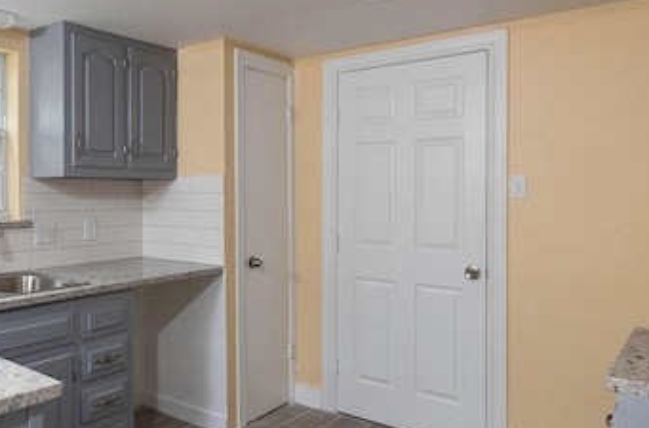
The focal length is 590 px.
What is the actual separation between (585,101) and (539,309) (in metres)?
0.96

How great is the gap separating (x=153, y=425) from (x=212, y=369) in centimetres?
48

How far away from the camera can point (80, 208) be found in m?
3.10

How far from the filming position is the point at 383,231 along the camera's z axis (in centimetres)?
338

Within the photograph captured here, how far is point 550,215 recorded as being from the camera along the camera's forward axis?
2.97m

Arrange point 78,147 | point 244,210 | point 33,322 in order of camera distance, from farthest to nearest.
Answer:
point 244,210 → point 78,147 → point 33,322

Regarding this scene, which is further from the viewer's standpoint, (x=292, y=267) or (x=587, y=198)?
(x=292, y=267)

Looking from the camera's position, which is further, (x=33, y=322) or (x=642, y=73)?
(x=642, y=73)

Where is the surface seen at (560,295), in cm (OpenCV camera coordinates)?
(105, 38, 295)

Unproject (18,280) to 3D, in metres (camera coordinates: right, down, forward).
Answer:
(-1.48, 0.32, 2.65)

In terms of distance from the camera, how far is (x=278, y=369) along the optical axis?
3561 millimetres

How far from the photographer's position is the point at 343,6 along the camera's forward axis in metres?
2.69

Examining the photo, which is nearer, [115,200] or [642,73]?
[642,73]

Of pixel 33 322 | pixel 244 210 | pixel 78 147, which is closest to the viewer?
pixel 33 322

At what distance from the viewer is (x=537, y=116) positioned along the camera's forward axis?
3.00 meters

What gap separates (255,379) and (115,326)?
110 cm

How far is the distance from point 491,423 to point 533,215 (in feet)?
3.39

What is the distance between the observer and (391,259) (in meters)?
3.36

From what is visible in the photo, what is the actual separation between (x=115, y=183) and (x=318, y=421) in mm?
1809

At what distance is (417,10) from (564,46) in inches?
27.0

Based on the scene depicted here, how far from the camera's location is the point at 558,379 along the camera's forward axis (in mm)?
2951

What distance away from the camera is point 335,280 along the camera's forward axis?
3.53 m

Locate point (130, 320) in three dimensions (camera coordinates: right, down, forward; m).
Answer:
(-0.90, 0.49, 2.60)
